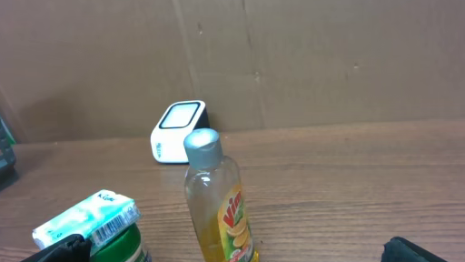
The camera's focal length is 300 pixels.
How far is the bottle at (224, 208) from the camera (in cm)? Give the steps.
Actual size ≈ 4.9 cm
Opposite edges: (191, 216), (243, 204)
Size in pixels = sqrt((243 - 191)^2 + (216 - 204)^2) = 53 px
Depth = focal length * actual size / size in pixels = 300 * 4.9 / 53 = 27.7 cm
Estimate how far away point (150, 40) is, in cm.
63.4
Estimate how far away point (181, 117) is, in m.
0.585
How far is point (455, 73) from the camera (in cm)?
50.7
